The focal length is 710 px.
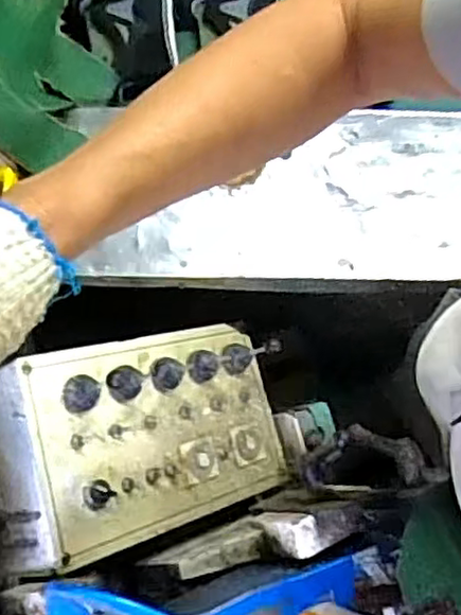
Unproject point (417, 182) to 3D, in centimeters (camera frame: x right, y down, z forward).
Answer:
(24.5, -16.4, 91.3)

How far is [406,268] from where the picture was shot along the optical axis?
90.4 centimetres

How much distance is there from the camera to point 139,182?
35.6 cm

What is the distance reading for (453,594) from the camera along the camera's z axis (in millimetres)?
551

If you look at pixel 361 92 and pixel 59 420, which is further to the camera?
pixel 59 420

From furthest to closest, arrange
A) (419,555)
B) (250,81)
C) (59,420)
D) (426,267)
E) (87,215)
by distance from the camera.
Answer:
(426,267), (59,420), (419,555), (250,81), (87,215)

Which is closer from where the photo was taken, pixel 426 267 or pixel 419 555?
pixel 419 555

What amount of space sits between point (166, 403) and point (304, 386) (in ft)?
2.33

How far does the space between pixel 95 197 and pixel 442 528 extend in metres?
0.40

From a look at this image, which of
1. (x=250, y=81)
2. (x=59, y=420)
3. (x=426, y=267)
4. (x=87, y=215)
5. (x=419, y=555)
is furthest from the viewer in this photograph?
(x=426, y=267)

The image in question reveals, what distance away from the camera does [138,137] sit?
0.36 meters

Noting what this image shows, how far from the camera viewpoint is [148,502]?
82.2cm

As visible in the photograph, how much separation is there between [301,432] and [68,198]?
2.255 ft

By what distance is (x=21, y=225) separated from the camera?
32.0 centimetres

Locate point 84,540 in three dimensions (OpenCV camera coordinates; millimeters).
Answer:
(-151, 238, 764)

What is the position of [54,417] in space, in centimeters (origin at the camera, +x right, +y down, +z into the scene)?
(-18.8, 11.6, 77.6)

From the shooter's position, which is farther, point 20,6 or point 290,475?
point 290,475

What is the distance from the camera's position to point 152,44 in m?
0.93

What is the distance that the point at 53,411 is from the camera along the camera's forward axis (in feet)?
2.55

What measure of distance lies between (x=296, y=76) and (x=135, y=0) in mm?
593

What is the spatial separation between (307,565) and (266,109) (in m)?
0.49

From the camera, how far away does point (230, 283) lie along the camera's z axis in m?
0.91

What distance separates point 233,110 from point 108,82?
1.960 feet
